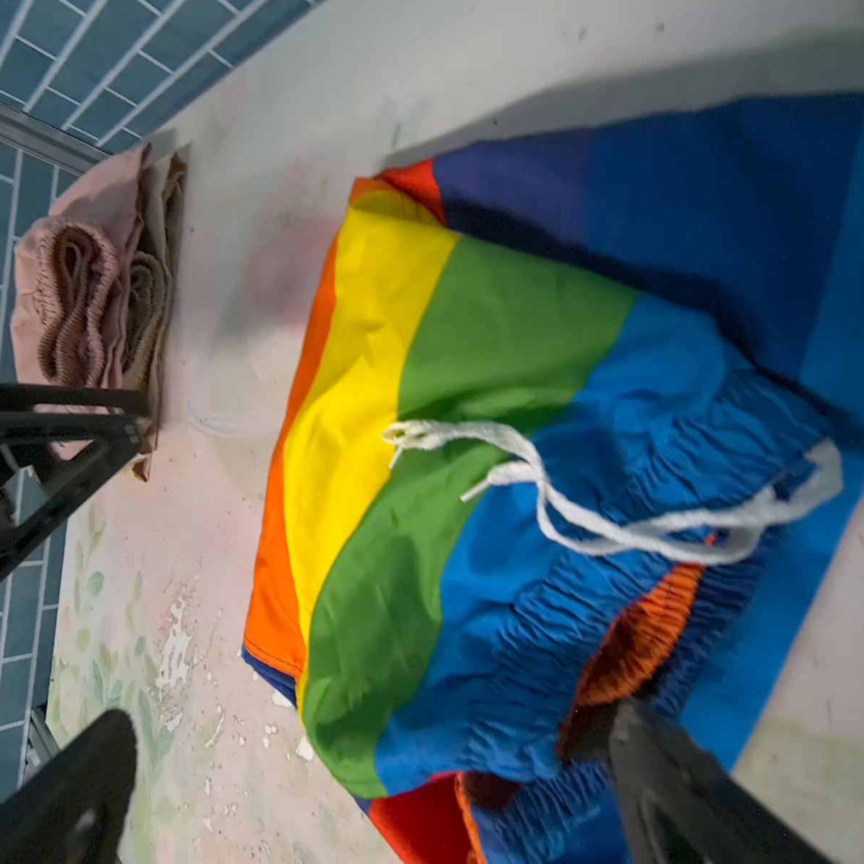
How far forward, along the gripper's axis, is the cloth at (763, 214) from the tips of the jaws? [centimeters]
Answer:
9
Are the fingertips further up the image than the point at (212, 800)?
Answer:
yes
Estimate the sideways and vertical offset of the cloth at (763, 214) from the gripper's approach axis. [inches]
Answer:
right by 5, up by 3
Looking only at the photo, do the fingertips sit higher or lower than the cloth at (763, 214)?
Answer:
lower
